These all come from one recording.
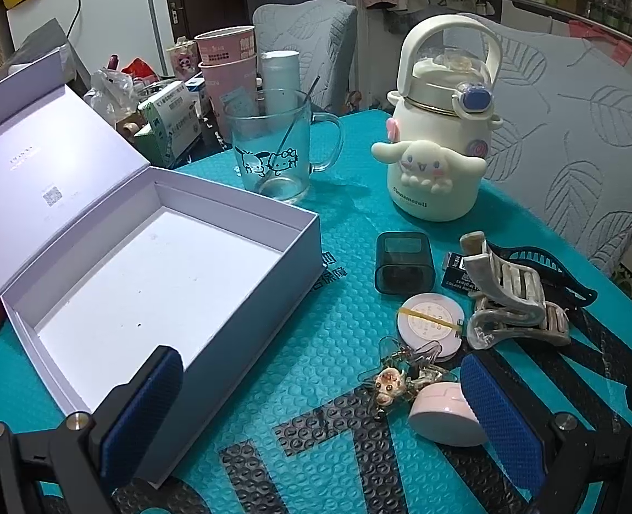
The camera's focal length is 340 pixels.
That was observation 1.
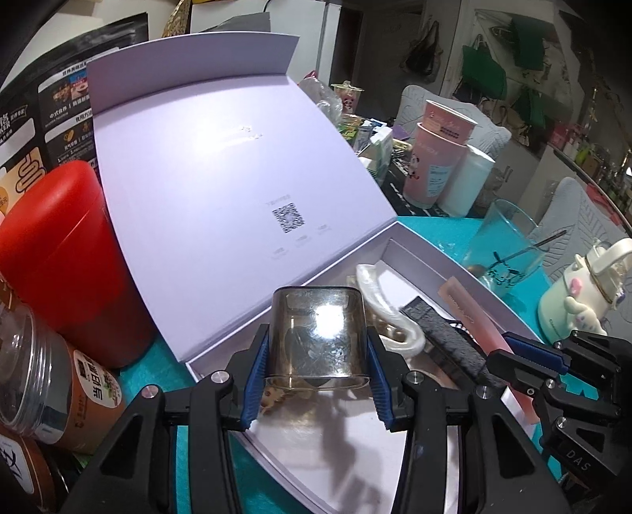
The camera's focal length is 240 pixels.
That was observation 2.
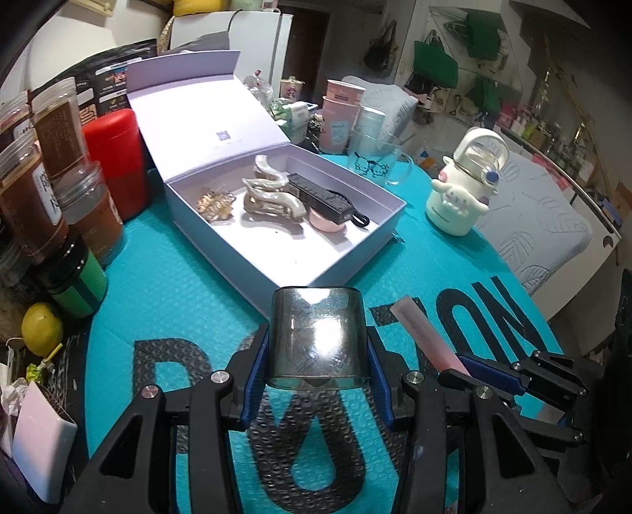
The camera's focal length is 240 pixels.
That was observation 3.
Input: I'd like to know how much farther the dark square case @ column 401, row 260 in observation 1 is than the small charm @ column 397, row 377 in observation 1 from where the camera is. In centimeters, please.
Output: About 6.0 cm.
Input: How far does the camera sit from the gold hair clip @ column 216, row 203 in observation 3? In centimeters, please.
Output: About 27.4 cm.
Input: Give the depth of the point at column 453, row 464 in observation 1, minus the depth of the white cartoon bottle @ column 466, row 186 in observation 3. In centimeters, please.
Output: -13.7 cm.
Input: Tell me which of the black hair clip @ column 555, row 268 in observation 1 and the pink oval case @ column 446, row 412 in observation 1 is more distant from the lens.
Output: The black hair clip.
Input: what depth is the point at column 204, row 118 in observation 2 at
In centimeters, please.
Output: About 15.8 cm.
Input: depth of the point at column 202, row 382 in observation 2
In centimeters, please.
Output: About 7.2 cm.
